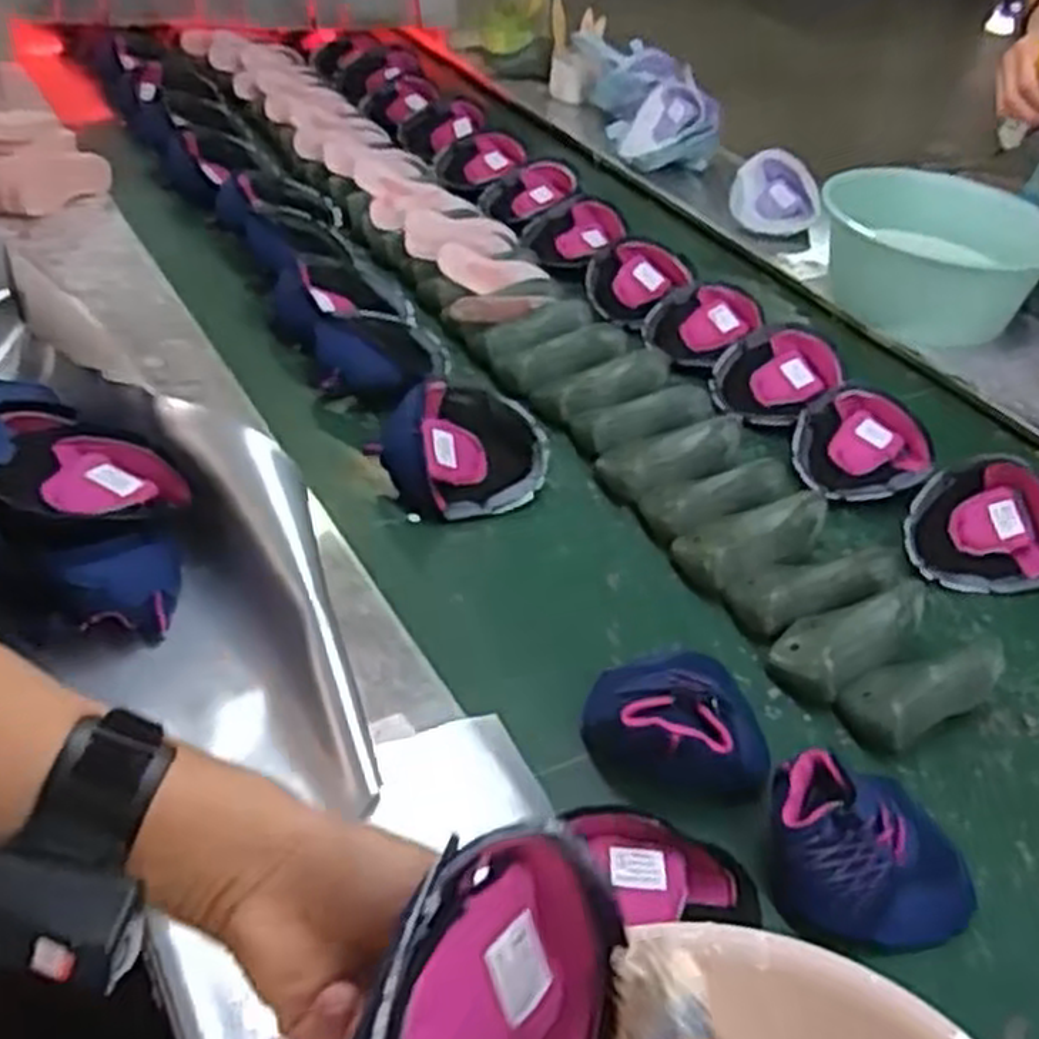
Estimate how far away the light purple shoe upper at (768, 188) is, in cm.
160.5
